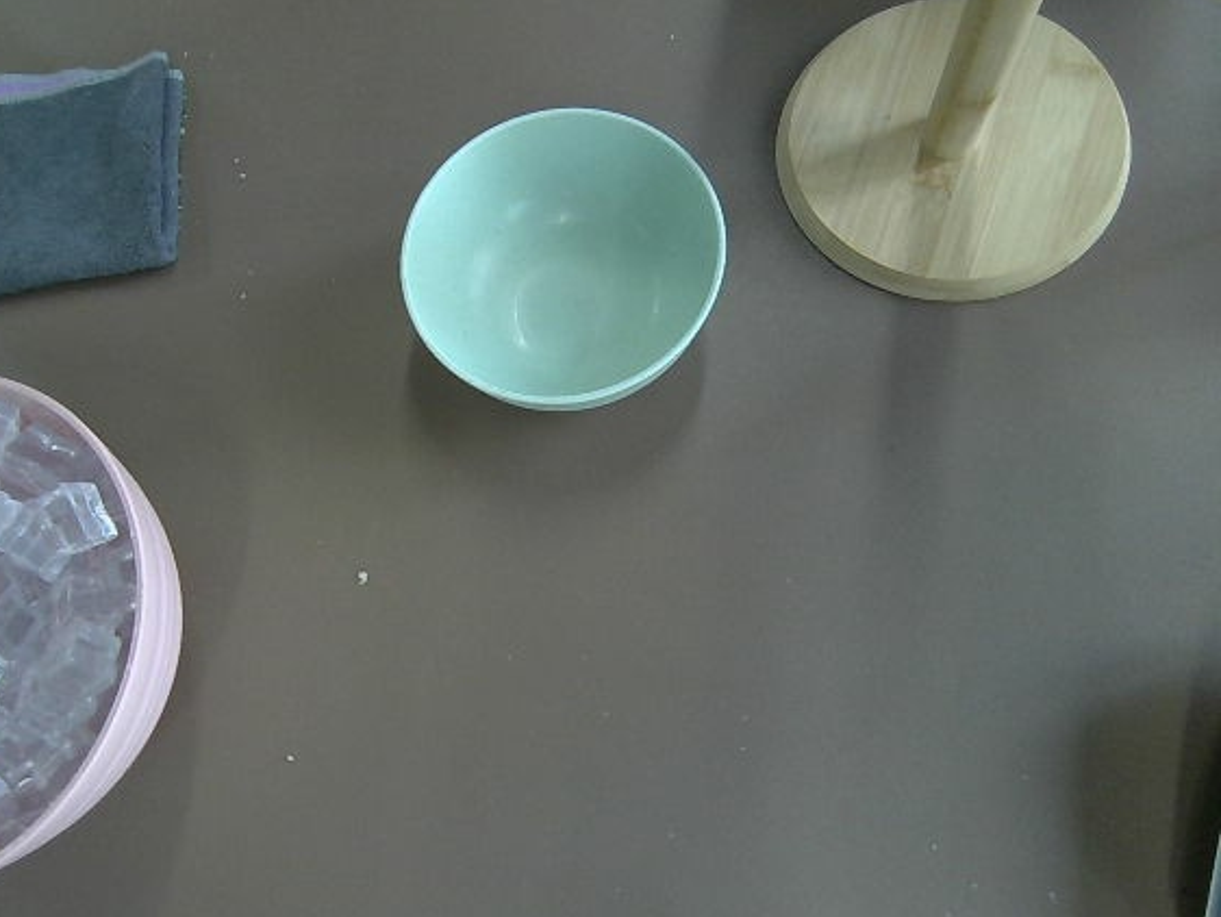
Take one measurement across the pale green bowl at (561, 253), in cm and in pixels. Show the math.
Physical size ≈ 13.3 cm
Edges: (426, 188), (700, 325)
Apparent size = √((700 - 426)² + (325 - 188)²) = 306 px
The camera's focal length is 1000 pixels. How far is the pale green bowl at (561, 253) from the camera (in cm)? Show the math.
Distance from the camera = focal length × physical size / apparent size = 1000 × 13.3 / 306 = 43.5 cm
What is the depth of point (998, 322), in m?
0.436
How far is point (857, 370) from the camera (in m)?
0.440
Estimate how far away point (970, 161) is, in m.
0.444
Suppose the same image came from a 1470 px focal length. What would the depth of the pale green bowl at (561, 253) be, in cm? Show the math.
Distance from the camera = focal length × physical size / apparent size = 1470 × 13.3 / 306 = 63.9 cm
